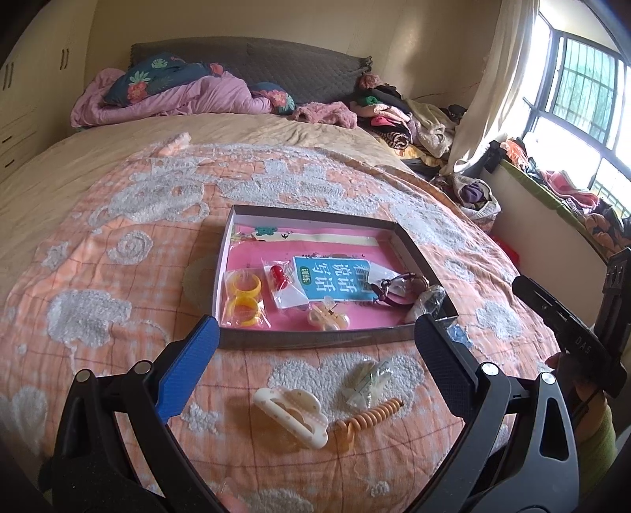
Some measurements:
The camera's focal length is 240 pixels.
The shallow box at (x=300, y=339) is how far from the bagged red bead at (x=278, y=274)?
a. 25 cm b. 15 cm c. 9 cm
c

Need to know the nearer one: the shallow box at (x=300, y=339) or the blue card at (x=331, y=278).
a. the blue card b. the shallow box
b

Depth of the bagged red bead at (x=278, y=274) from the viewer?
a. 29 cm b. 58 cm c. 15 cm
a

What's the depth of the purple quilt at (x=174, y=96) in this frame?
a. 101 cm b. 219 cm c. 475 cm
a

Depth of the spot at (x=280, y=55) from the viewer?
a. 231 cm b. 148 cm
b

